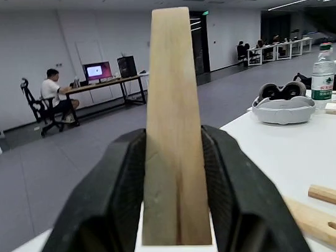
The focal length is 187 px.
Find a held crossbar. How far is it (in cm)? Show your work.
Pixel: (172, 78)
Endpoints: (177, 8), (177, 245)
Span in the image = 245 - 8 = 237 px
Real span ~ 13.6 cm
Depth = focal length * real span / span in the image = 187 * 13.6 / 237 = 10.7 cm
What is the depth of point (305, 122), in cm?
63.5
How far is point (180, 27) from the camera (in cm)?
11.9
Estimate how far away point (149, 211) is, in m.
0.081
